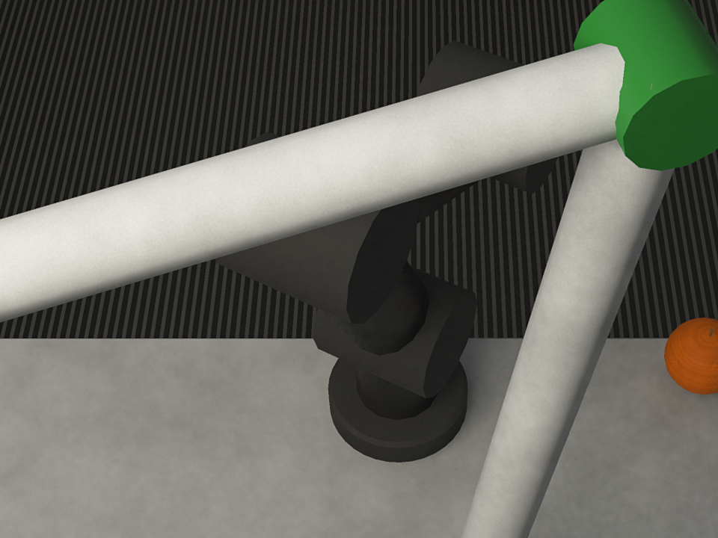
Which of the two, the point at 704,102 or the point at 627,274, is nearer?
the point at 704,102

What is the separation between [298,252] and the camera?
85.3 centimetres

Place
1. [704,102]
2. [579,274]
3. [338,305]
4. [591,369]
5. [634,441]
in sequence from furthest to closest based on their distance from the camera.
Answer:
[634,441]
[338,305]
[591,369]
[579,274]
[704,102]

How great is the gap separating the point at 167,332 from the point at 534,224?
0.765m

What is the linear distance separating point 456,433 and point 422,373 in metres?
0.155

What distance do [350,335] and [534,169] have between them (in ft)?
0.689

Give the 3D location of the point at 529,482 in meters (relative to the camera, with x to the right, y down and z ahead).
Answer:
(0.101, 0.127, 0.767)

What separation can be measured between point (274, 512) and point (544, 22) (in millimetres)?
2025

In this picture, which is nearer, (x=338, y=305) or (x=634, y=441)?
(x=338, y=305)

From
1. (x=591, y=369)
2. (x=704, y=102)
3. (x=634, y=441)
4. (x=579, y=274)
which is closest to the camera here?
(x=704, y=102)

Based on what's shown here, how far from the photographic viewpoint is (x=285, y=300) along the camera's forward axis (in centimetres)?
251.9

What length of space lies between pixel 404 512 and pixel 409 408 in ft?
0.312

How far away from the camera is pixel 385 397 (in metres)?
1.178

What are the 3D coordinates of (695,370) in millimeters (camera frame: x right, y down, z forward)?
(315, 95, 1205)

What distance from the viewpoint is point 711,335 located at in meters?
1.210

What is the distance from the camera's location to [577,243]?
612 millimetres

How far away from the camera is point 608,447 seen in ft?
3.994

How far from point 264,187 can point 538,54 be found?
2.480 m

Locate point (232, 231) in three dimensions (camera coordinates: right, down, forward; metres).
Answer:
(-0.051, -0.015, 0.526)

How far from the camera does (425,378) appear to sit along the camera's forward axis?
109.6 centimetres

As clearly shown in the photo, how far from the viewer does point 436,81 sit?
1.086 m

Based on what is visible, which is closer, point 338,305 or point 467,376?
point 338,305

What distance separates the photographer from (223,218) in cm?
52.2
